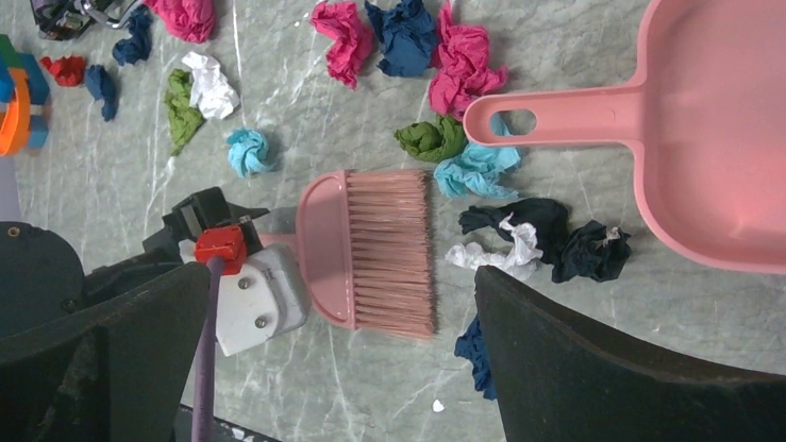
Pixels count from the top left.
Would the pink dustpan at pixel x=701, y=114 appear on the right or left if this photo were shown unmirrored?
right
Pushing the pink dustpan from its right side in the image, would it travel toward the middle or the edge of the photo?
the middle
